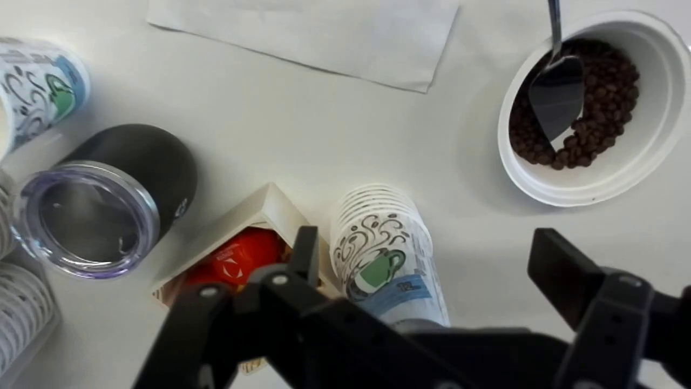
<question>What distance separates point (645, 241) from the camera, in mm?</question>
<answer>428 mm</answer>
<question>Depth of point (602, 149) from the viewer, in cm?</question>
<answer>35.1 cm</answer>
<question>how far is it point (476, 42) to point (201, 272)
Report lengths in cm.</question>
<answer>32.5 cm</answer>
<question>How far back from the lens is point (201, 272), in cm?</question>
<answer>38.6 cm</answer>
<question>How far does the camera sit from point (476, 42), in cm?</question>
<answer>32.7 cm</answer>
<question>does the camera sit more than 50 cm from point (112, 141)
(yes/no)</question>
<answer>no</answer>
